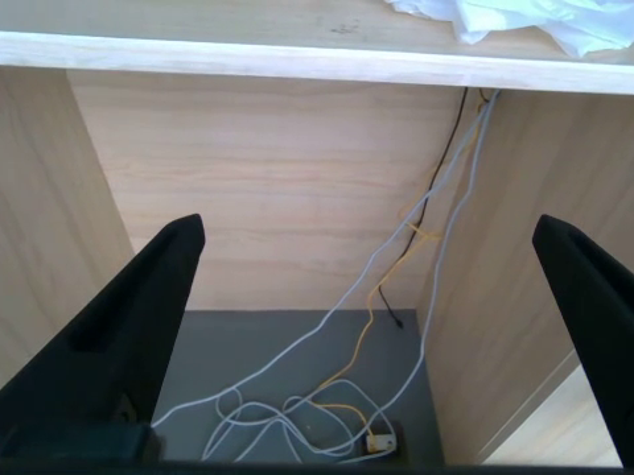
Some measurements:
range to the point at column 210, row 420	110 cm
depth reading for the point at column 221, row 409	111 cm
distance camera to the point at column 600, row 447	77 cm
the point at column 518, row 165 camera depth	71 cm
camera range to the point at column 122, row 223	103 cm
